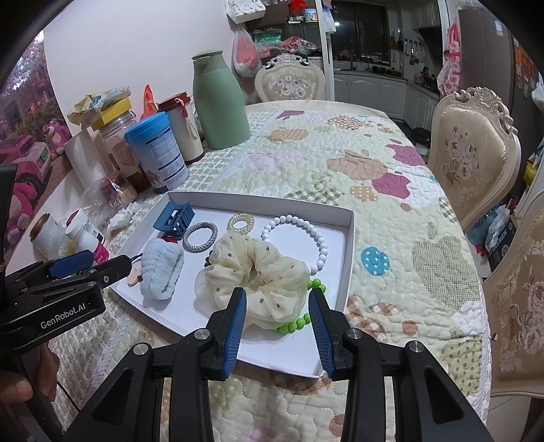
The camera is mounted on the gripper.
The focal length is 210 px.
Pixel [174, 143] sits 39.4 cm from the camera.
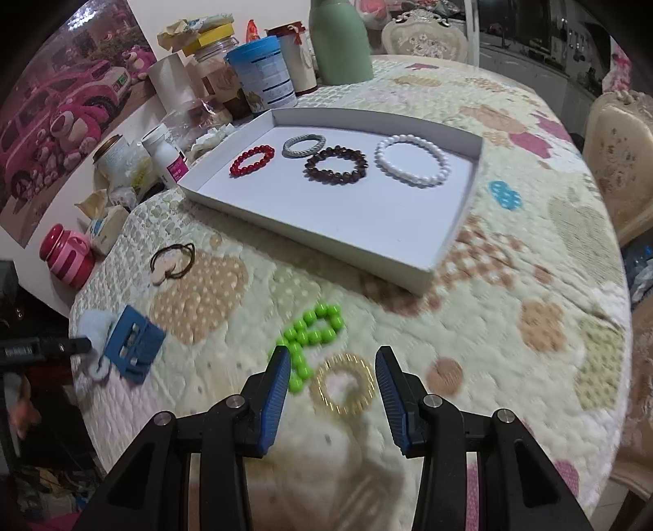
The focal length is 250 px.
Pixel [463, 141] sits 22.6 cm from the camera.
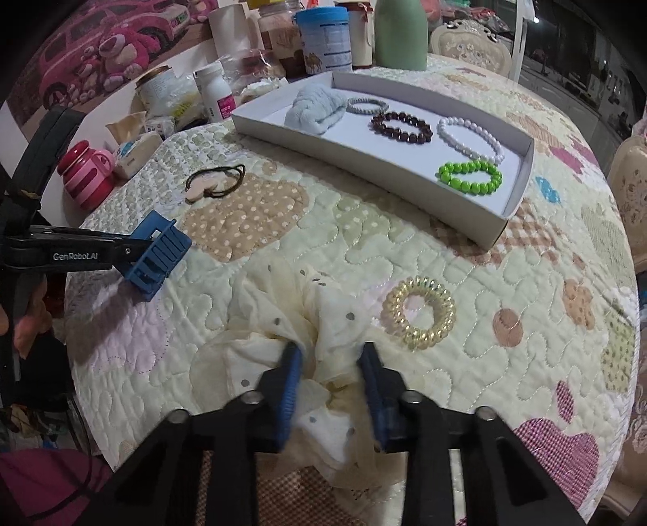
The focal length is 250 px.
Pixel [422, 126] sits 23.1 cm from the camera.
